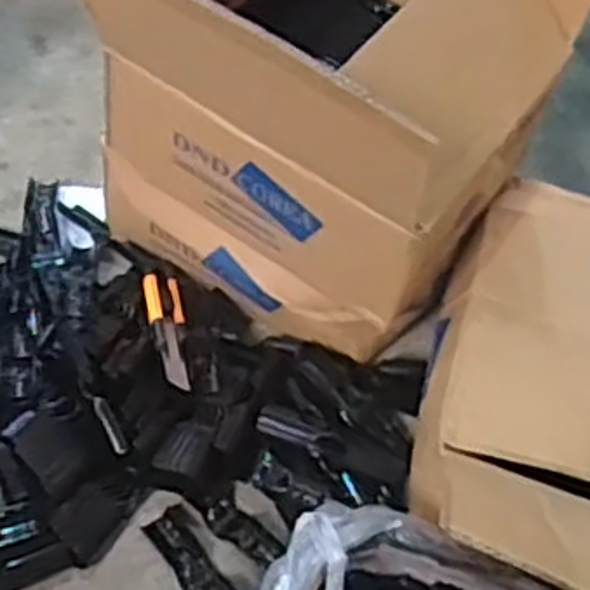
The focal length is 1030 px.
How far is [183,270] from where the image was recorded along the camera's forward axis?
3.328 feet

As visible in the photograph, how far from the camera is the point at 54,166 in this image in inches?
43.62

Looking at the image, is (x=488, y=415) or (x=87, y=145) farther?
(x=87, y=145)

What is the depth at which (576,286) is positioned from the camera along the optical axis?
0.91 metres

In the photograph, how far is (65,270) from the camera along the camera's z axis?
0.99 metres

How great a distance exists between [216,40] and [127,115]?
0.623 ft

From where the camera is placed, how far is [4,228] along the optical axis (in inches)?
41.32

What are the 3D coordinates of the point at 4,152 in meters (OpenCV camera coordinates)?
(-0.319, -0.157, 1.121)

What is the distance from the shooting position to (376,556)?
80.4 centimetres

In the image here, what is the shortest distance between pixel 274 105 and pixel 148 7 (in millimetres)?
115

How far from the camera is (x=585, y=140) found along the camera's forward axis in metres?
1.21

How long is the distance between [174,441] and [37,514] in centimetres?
12.4

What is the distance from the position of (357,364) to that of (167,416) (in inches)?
7.51

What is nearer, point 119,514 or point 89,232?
point 119,514

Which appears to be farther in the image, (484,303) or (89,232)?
(89,232)

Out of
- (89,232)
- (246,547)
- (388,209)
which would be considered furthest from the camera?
(89,232)

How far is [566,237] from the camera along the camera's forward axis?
37.41 inches

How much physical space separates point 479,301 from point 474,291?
0.01 metres

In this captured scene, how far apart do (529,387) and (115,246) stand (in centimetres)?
43.2

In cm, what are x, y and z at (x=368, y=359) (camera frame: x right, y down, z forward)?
(6.8, 6.0, 97.6)

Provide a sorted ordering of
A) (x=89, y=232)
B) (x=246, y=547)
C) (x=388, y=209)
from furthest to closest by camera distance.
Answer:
(x=89, y=232)
(x=246, y=547)
(x=388, y=209)

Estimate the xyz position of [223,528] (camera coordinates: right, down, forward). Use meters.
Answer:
(-0.060, 0.194, 0.868)

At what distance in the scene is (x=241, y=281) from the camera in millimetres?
937
